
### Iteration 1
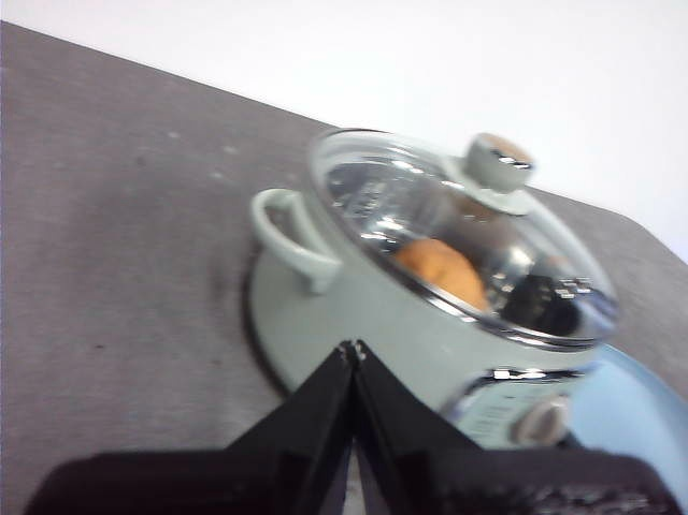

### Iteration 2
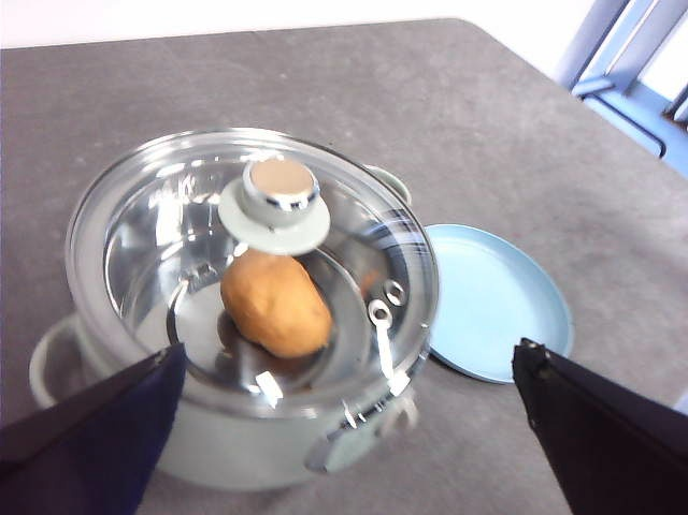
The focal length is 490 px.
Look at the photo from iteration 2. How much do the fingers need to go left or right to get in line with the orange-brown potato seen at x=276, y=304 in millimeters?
left 54 mm
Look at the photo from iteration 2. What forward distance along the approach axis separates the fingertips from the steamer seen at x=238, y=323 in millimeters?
roughly 215 mm
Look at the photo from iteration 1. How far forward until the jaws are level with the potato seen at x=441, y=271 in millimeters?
roughly 211 mm
